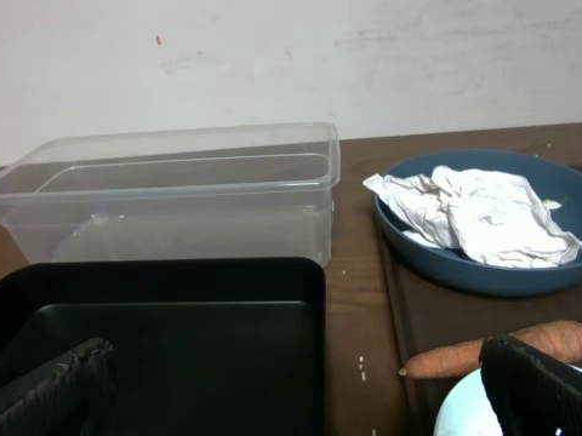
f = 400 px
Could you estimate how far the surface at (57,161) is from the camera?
The camera is 44.3cm from the surface at (57,161).
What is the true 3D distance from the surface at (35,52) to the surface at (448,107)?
~60.0cm
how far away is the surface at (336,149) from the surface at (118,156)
Roughly 25.0cm in a straight line.
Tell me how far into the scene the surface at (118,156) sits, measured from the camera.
44.2cm.
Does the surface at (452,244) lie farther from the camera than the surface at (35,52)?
nope
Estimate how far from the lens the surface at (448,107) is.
58.2cm.
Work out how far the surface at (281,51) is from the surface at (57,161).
They're about 31.8cm apart.
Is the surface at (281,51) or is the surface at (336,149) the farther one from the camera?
The surface at (281,51), by depth.
